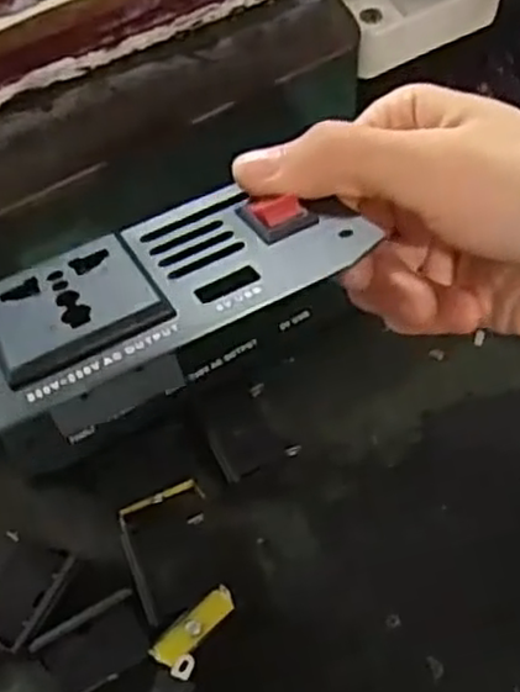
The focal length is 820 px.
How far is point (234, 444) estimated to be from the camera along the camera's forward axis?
0.295 metres

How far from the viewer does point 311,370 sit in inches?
12.19

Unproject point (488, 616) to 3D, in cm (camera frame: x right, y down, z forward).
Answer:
(7.7, 9.1, 26.6)

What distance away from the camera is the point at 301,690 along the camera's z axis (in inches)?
10.13

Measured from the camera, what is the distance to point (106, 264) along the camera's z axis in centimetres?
21.4

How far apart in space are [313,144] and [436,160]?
0.031m

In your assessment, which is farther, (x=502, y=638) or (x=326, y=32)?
(x=326, y=32)

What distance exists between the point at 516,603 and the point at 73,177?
0.203 metres

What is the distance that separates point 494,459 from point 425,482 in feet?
0.090

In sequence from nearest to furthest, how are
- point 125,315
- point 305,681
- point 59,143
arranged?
point 125,315 → point 305,681 → point 59,143

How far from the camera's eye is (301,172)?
217 millimetres

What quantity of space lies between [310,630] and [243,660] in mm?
24

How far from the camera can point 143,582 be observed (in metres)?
0.267

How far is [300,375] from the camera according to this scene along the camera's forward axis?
1.012 feet

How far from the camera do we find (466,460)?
0.294 m

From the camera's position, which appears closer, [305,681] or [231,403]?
[305,681]

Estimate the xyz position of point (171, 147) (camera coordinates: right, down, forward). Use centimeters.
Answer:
(-2.8, -6.3, 28.2)

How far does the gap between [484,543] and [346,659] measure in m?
0.064

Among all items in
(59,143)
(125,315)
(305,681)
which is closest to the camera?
(125,315)

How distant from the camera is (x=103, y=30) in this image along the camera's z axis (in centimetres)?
28.7

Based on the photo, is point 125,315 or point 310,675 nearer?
point 125,315

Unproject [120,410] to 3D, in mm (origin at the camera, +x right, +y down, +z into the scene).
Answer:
(-48, 23, 288)

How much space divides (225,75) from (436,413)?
13.8 centimetres
